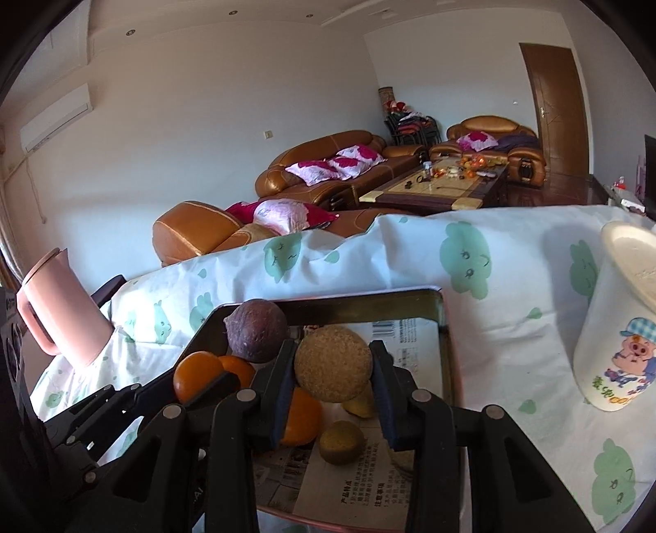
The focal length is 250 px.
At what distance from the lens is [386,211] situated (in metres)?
1.424

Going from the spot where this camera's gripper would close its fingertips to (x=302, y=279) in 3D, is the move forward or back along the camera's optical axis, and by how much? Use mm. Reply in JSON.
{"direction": "forward", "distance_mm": 92}

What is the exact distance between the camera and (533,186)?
2073mm

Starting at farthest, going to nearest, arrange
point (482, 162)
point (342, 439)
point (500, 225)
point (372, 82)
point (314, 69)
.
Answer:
point (372, 82) > point (314, 69) > point (482, 162) > point (500, 225) > point (342, 439)

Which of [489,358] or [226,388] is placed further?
[489,358]

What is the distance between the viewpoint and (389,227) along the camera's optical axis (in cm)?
21.9

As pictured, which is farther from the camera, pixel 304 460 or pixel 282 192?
pixel 282 192

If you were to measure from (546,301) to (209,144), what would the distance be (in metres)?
2.727

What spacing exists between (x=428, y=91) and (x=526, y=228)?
14.394 ft

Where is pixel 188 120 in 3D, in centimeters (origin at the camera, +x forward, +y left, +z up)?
(180.2, 139.4, 158.8)

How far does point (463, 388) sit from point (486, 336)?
0.160ft

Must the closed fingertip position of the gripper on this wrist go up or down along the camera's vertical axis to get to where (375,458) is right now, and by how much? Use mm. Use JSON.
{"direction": "down", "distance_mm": 67}

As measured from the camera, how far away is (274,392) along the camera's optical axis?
0.082m

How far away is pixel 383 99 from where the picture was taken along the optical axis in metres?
3.498

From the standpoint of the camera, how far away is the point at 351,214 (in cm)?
152.2

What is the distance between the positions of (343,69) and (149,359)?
429.9 centimetres

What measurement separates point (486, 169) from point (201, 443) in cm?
208.4

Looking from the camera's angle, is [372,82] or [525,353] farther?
[372,82]

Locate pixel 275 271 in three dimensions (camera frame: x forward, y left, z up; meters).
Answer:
(0.237, 0.053, 0.010)

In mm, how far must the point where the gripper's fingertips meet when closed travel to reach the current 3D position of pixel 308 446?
72

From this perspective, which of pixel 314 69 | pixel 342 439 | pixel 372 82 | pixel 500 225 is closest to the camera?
pixel 342 439

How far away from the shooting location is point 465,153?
8.197ft

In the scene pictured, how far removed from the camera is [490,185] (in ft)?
4.182

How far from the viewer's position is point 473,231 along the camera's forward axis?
0.182 metres

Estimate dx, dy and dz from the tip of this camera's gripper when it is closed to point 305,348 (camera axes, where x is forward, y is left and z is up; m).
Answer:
(-0.019, 0.012, 0.007)

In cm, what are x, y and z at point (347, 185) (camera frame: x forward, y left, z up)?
(214.6, -15.4, 87.4)

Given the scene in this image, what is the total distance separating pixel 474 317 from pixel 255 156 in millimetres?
2802
